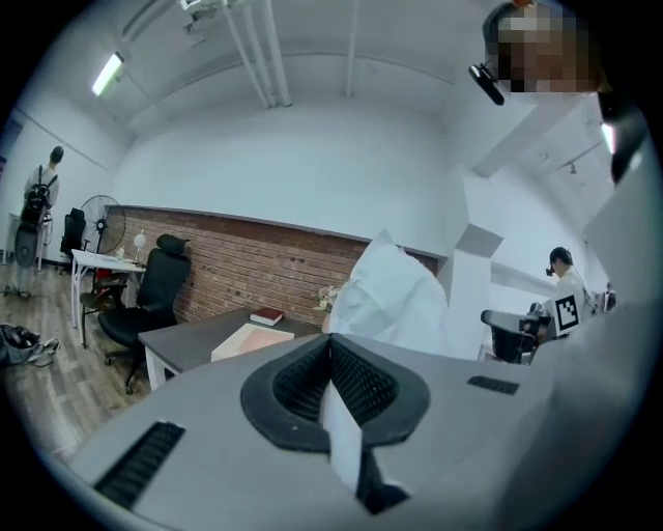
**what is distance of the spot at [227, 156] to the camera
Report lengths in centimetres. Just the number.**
115.7

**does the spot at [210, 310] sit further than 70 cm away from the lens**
yes

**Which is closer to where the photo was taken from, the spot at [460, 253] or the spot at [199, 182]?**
spot at [460, 253]

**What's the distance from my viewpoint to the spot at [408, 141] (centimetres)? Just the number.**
116.2

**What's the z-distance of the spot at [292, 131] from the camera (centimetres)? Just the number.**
117.9

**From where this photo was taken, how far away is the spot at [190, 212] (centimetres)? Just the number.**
113.3

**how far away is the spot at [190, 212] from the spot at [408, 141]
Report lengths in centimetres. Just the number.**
214.3

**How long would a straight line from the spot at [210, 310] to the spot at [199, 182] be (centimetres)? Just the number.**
118.8

